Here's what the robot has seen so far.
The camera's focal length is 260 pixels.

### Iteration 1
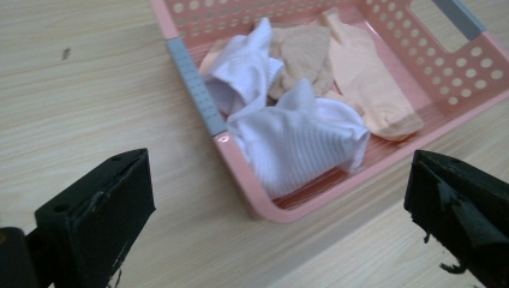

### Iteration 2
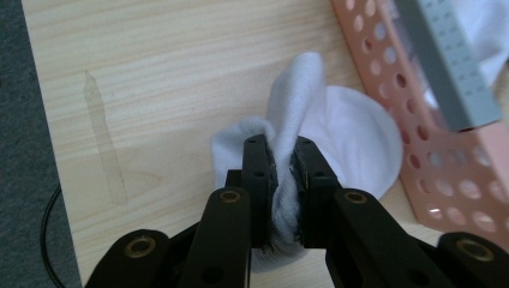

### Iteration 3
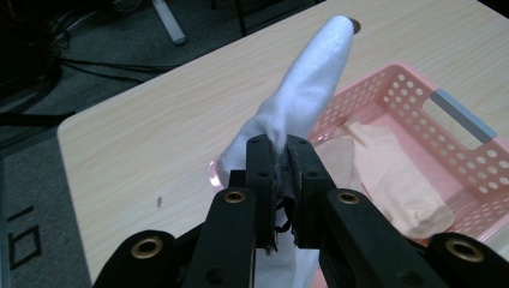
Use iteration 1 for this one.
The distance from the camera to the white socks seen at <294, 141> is 7.3 in.
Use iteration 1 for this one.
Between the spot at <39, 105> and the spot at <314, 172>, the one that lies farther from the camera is the spot at <39, 105>.
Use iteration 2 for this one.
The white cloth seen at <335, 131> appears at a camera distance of 6.4 in.
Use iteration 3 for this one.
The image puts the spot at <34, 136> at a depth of 48.2 in.
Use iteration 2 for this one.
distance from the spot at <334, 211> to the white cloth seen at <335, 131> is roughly 3.9 in
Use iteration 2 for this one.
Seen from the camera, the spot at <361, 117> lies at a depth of 6.4 in.
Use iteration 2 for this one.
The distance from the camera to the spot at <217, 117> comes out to 6.7 in.
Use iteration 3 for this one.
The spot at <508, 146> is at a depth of 11.1 in.
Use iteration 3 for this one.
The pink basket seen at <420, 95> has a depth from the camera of 13.3 in.
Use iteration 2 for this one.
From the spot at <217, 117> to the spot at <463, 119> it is 5.0 in.
